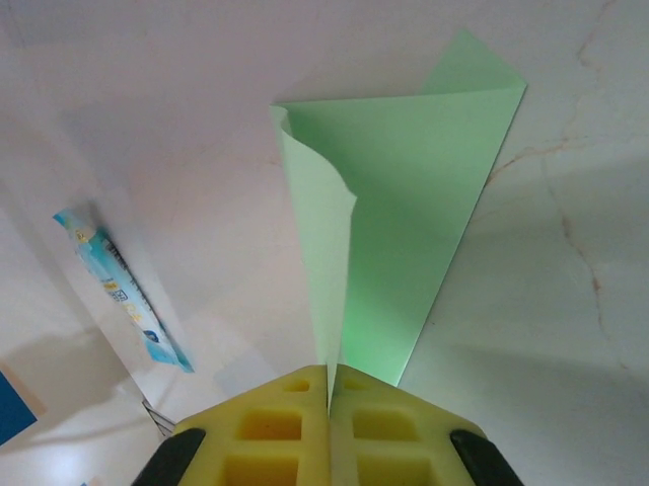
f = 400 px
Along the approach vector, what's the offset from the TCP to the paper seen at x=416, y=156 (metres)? 0.037 m.
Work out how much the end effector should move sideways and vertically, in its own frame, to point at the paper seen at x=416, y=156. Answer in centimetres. 2.3 cm right, 4.5 cm up.
